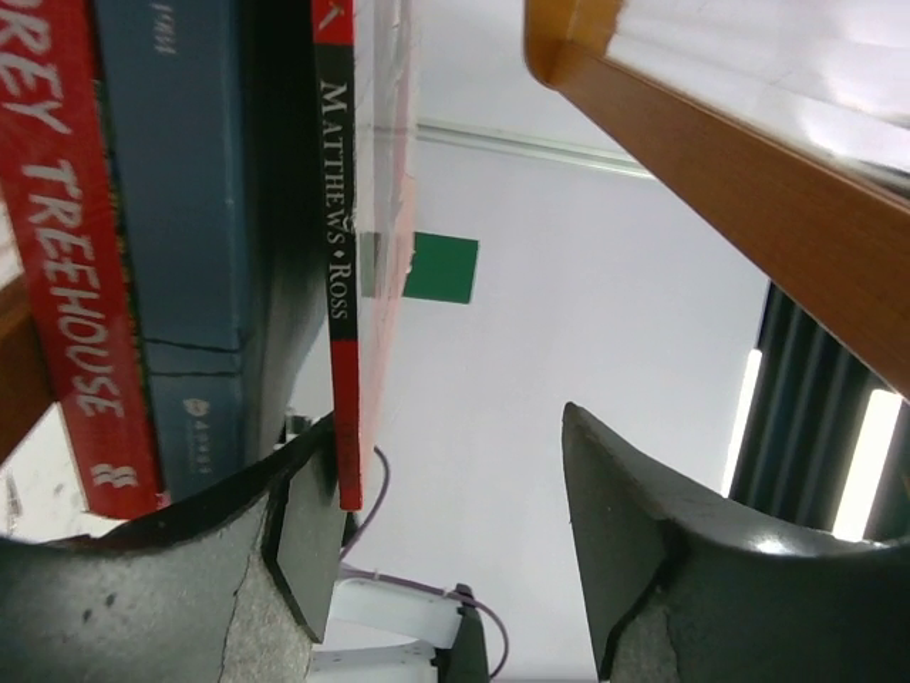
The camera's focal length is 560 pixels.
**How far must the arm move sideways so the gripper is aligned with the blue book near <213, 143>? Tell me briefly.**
Close to 1.3 inches left.

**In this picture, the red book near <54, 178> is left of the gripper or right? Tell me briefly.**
Confirmed: left.

